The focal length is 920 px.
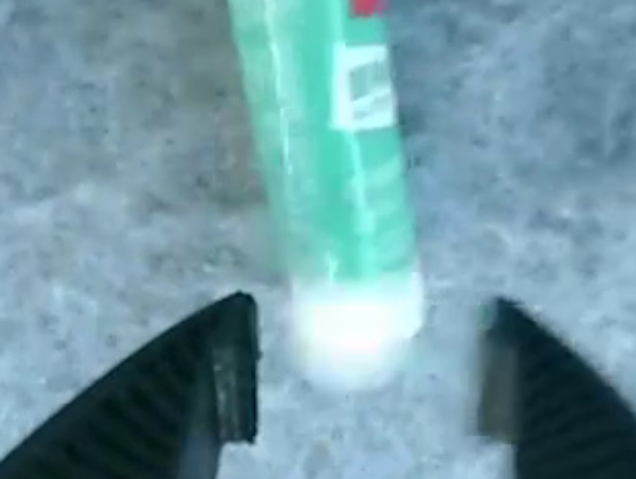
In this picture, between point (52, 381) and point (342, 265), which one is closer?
point (342, 265)

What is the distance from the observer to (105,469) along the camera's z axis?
0.312 feet

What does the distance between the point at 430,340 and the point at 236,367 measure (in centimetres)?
4.9

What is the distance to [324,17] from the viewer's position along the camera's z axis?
108 millimetres

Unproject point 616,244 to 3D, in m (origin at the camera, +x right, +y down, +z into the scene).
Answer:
(0.047, 0.001, 0.146)

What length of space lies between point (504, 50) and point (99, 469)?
0.08 meters

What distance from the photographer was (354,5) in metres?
0.11

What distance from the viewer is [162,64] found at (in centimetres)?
13.2

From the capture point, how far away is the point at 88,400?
10.4 cm

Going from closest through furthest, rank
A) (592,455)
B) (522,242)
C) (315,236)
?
(592,455) → (315,236) → (522,242)

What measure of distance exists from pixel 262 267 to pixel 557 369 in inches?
2.10

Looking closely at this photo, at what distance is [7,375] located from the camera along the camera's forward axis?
0.16 metres

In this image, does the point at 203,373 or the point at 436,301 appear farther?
the point at 436,301

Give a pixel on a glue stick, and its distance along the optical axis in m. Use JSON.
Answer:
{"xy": [307, 39], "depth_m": 0.109}

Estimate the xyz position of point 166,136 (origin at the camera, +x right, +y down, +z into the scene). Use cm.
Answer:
(-2.3, -1.6, 13.8)

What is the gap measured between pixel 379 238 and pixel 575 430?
0.04 m

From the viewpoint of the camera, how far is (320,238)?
0.400 ft

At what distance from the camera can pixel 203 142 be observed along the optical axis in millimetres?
138
